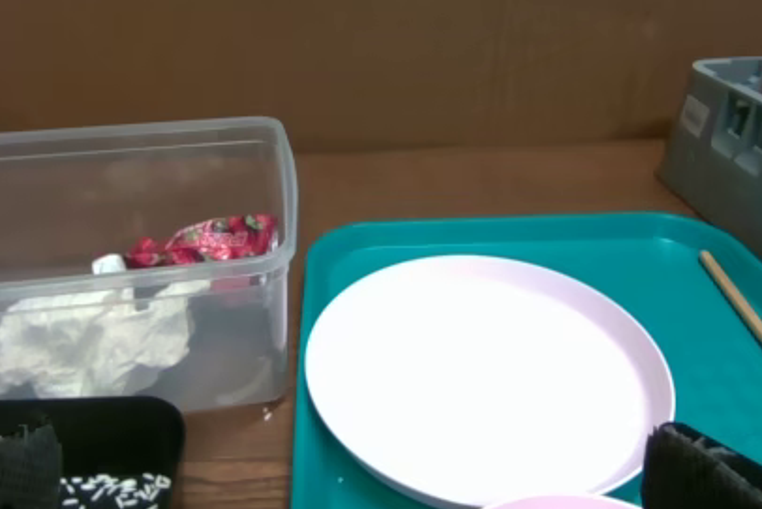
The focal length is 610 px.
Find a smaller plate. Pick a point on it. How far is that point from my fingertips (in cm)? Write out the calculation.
Where the fingertips would meet: pixel (348, 447), depth ≈ 9.5 cm
Smaller plate: pixel (492, 387), depth ≈ 32.5 cm
Forward = object depth - fingertip depth = 32.5 - 9.5 = 23.0 cm
Right of the fingertips ≈ 7.5 cm
Down from the fingertips ≈ 4.9 cm
Distance = sqrt(forward^2 + right^2 + down^2) = sqrt(23.0^2 + 7.5^2 + 4.9^2) = 24.7 cm
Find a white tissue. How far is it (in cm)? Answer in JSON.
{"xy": [76, 344], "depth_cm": 27.8}
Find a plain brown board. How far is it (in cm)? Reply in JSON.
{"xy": [404, 19], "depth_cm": 55.7}
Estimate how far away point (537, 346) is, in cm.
35.1
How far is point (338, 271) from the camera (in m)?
0.428
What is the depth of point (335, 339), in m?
0.343
